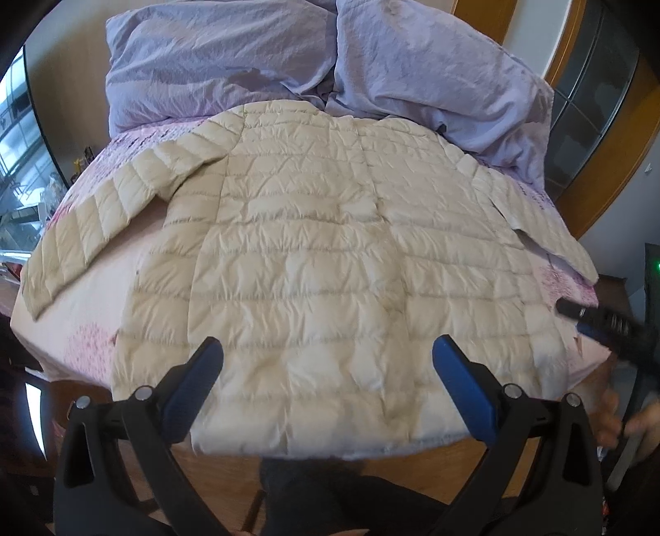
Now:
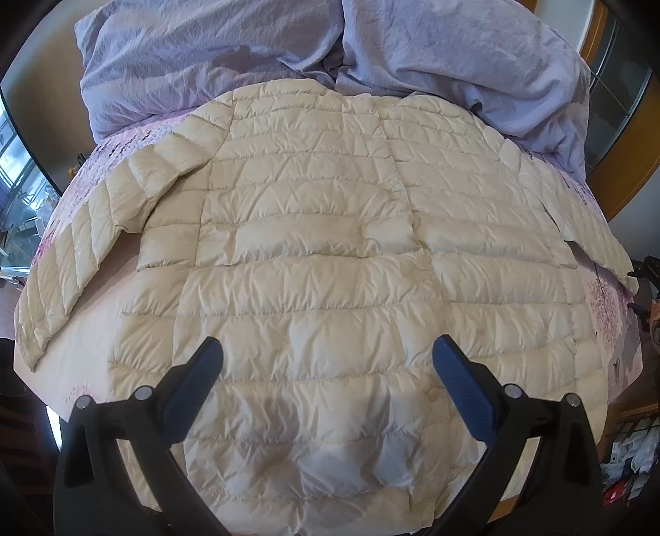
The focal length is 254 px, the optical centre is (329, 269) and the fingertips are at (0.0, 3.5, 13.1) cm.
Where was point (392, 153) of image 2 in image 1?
[365, 160]
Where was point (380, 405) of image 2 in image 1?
[352, 314]
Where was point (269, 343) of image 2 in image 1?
[271, 269]
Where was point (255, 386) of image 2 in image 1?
[257, 301]
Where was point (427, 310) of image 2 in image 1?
[384, 253]
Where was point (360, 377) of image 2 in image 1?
[337, 295]
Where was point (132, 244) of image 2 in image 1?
[157, 211]
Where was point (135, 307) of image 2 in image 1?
[163, 247]
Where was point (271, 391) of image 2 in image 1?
[269, 304]
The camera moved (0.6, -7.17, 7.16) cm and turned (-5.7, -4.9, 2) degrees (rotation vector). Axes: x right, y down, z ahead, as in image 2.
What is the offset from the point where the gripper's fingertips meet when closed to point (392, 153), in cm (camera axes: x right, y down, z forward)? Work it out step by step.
Same point in image 1: (365, 160)
Lens distortion: significant, but it mostly cancels in the depth
Without the rotation = (365, 160) rotated by (5.7, 4.9, -2) degrees = (385, 125)
Parallax in y = 125 − 153 = -28 px
Pixels from centre = 125 − 269 = -144 px
Depth = (focal length × move down − pixels from centre × move ahead) / parallax = (254 × (-7.17) − (-144) × 7.16) / (-28) = (-1821.18 − (-1031.04)) / (-28) = -790.14 / (-28) = 28.2 cm
Right of the camera ≈ 7.8 cm
Down from the camera ≈ -14.3 cm
From the fingertips = (right, down, depth) − fingertips = (7.8, -14.3, 28.2) − (0.0, 3.5, 13.1) = (7.8, -17.8, 15.1) cm
Between the fingers? no
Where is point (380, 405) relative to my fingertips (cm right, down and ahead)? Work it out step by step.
Same point in image 1: (352, 314)
Lens distortion: too large to triangulate
Estimated depth ≈ 14.4 cm
Right of the camera ≈ 3.3 cm
Down from the camera ≈ 8.7 cm
From the fingertips = (right, down, depth) − fingertips = (3.3, 8.7, 14.4) − (0.0, 3.5, 13.1) = (3.3, 5.2, 1.3) cm
Between the fingers? no
